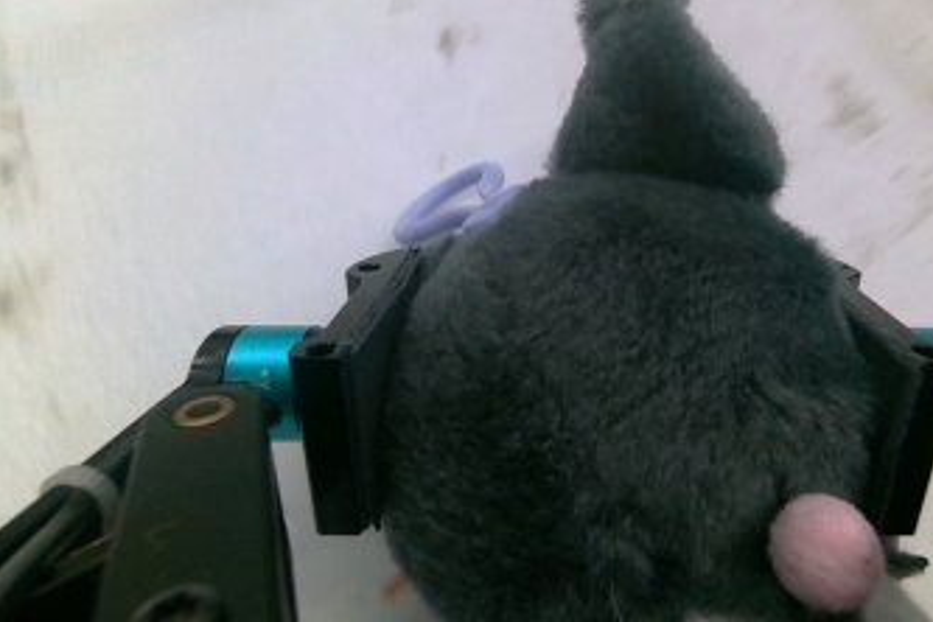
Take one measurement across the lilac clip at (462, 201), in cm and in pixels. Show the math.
True size ~ 3.0 cm
Edges: (395, 236), (502, 182)
Size in pixels = sqrt((502 - 395)**2 + (236 - 182)**2) = 120 px
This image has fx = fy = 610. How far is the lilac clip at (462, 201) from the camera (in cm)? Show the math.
Distance from the camera = focal length * true size / size in pixels = 610 * 3.0 / 120 = 15.2 cm
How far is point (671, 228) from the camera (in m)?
0.08
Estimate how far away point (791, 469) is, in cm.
6.7
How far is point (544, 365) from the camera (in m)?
0.07
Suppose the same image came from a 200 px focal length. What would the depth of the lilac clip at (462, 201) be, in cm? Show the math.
Distance from the camera = focal length * true size / size in pixels = 200 * 3.0 / 120 = 5.0 cm
